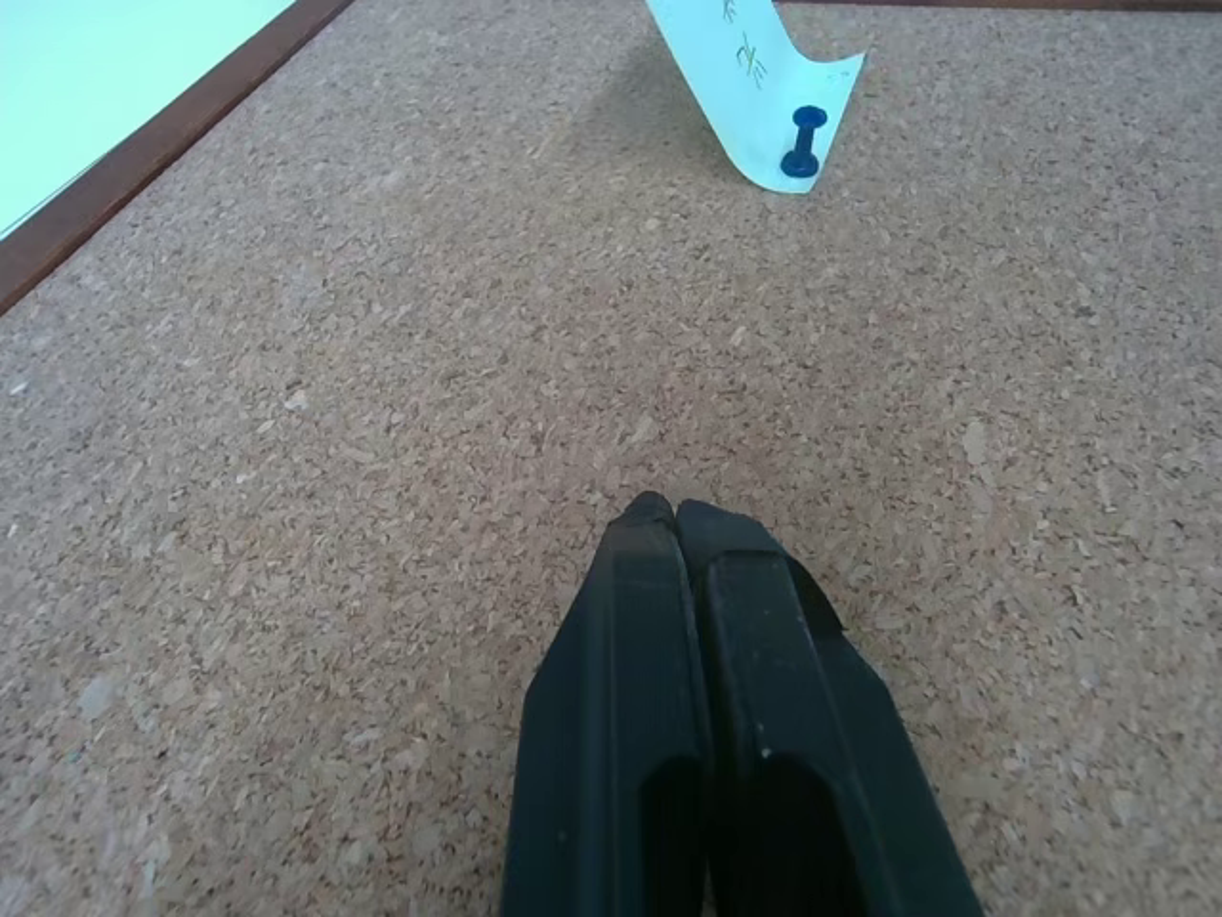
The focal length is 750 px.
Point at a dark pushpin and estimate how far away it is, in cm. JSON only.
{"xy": [799, 163], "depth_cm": 15.3}
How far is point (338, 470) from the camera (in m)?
0.12
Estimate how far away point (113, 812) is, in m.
0.09
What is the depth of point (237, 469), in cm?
12.3
